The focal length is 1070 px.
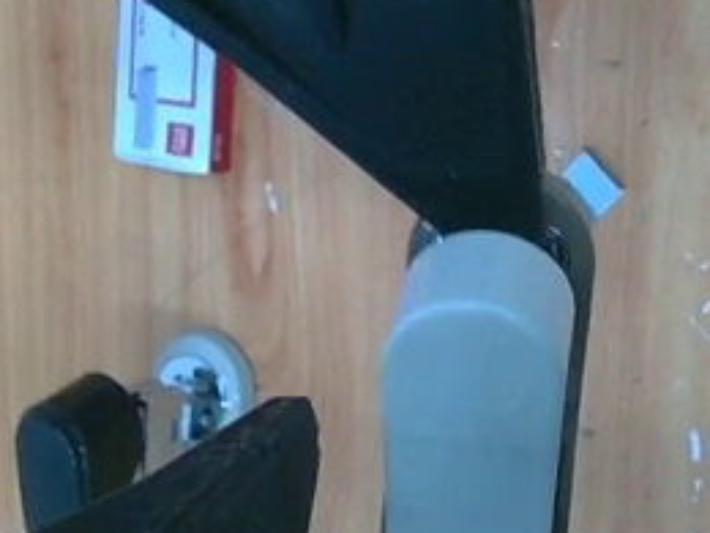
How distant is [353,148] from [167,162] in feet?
0.710

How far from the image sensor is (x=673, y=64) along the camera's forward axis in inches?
10.73

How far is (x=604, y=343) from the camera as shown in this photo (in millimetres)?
290

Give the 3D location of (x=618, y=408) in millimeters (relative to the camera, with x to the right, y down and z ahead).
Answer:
(73, 39, 289)

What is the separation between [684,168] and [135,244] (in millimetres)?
192

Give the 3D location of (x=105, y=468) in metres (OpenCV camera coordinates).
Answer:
(-0.069, 0.057, 0.314)

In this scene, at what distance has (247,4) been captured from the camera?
13.6 centimetres

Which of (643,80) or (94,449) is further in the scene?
(94,449)

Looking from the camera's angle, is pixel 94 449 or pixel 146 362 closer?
pixel 94 449

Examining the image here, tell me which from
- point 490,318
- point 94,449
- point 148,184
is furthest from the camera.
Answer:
point 148,184

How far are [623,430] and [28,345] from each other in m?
0.227

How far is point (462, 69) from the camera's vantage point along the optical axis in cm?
13.4

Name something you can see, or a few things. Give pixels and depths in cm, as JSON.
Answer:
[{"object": "red label", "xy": [181, 143], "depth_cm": 34.7}]

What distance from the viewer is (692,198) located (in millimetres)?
273

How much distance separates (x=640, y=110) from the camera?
27.9 cm

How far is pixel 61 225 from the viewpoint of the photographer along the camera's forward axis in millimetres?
396

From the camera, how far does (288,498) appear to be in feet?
0.456
